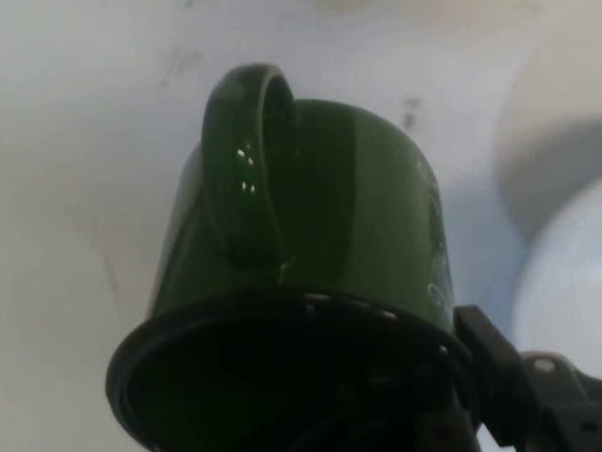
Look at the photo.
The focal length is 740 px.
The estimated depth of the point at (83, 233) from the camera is 16.0 inches.
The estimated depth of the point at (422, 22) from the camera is 12.3 inches.
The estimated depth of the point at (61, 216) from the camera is 15.9 inches.
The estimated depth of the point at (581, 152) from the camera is 12.4 inches.
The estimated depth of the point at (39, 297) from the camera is 17.0 inches.
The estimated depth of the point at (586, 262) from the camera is 12.9 inches.
